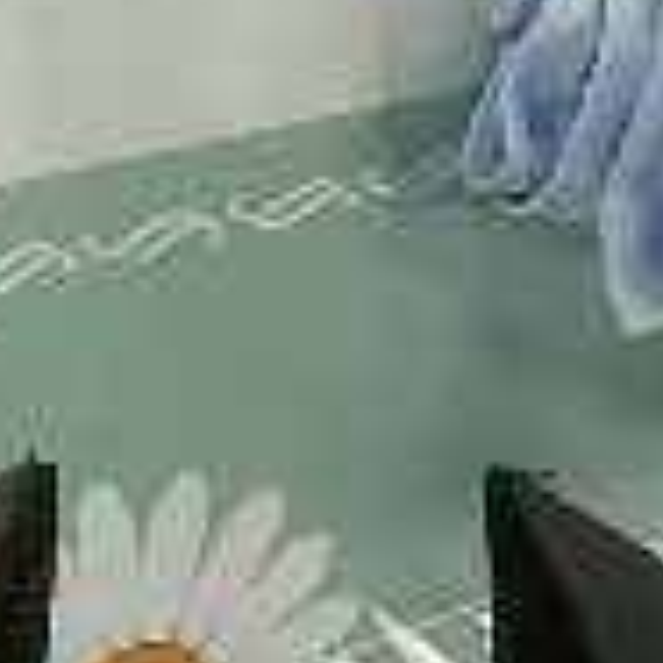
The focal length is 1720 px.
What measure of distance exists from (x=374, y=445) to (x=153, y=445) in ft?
0.19

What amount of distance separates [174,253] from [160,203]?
1.2 cm

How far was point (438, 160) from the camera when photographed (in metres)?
0.40

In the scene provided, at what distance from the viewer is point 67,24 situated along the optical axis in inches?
13.82

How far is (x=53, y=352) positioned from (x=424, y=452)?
0.10m

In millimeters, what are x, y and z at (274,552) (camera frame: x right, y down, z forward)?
(-13, 52, 402)

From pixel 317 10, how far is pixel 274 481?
0.355 feet

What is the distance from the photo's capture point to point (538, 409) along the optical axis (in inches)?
16.90

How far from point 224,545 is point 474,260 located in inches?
3.54

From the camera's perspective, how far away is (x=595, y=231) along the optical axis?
425 mm

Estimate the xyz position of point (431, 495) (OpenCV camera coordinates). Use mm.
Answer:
(24, 40, 419)

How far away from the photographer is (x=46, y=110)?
353 mm

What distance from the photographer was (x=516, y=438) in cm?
42.8

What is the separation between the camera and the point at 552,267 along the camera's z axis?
42.2 centimetres

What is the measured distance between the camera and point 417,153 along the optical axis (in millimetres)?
397

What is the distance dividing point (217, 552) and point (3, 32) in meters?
0.13

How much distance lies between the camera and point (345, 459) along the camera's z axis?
40.6cm

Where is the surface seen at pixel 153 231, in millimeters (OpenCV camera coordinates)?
(-39, -22, 370)
